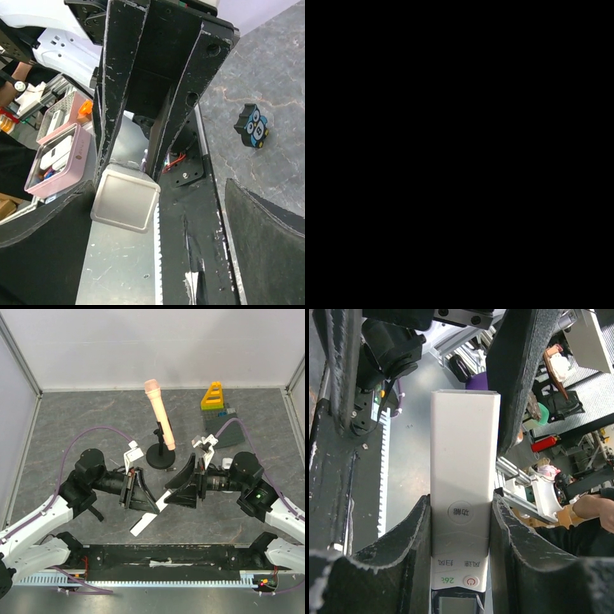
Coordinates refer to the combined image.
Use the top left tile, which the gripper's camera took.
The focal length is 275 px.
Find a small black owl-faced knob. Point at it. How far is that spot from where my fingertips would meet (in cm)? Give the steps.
Where the fingertips would meet: pixel (159, 185), depth ~ 14.9 cm
Small black owl-faced knob: pixel (251, 125), depth ~ 42.9 cm
Forward = object depth - fingertip depth = 42.9 - 14.9 = 28.0 cm
Right of the fingertips ~ 14.2 cm
Down from the fingertips ~ -5.9 cm
Straight-line distance = sqrt(forward**2 + right**2 + down**2) = sqrt(28.0**2 + 14.2**2 + (-5.9)**2) = 31.9 cm
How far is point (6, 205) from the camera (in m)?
2.608
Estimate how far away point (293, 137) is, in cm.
43.2
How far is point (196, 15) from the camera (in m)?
0.155
